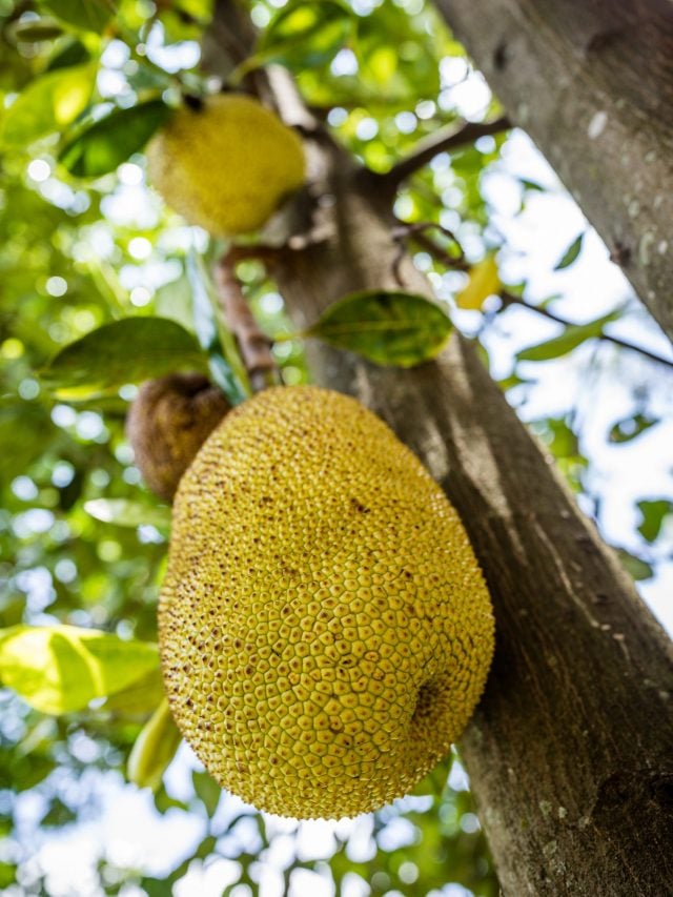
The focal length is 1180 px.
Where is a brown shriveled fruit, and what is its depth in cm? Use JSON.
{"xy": [172, 426], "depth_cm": 104.8}
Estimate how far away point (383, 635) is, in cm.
74.4
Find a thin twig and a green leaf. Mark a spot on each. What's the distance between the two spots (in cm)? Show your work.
Thin twig: pixel (245, 327), depth ≈ 106.0 cm
Green leaf: pixel (122, 357), depth ≈ 100.9 cm
Gap across the image ≈ 10.6 cm
Depth gap = 106.0 − 100.9 = 5.1 cm
Distance = √(gap across the image² + depth gap²) = √(10.6² + 5.1²) = 11.8 cm
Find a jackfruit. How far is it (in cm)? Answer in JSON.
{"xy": [320, 610], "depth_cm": 75.2}
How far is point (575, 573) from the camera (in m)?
0.837
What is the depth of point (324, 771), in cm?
74.1
